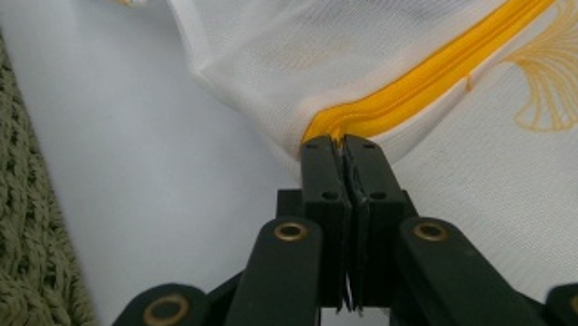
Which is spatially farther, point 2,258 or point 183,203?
point 183,203

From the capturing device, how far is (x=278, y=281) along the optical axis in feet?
0.201

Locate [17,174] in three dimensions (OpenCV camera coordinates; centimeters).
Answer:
(-10.9, 0.5, 16.0)

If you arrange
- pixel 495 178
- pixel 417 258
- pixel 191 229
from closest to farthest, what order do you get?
pixel 417 258 → pixel 495 178 → pixel 191 229

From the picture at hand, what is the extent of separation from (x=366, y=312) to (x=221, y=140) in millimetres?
98

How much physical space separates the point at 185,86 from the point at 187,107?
0.017 meters

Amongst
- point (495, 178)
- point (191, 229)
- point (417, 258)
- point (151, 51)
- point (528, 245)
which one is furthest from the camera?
point (151, 51)

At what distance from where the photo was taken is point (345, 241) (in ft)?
0.272

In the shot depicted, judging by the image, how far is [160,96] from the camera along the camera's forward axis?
8.24 inches

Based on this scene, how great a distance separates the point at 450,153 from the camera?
0.142m

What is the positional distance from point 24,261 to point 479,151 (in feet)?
0.519

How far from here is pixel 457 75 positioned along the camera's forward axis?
0.520ft

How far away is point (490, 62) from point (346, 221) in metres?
0.122

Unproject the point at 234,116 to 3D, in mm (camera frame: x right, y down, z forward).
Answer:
(-26, -22, 188)

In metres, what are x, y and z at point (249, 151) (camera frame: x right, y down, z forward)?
(-0.017, -0.005, 0.174)

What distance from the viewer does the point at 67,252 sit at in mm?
155

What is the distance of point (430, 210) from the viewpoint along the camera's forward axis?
4.87 inches

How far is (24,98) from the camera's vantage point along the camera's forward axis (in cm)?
23.5

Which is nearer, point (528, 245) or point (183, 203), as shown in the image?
point (528, 245)

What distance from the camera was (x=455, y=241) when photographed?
2.69 inches

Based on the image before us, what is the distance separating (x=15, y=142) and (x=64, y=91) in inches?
2.44

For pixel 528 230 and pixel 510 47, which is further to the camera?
pixel 510 47

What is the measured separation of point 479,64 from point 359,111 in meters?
0.067
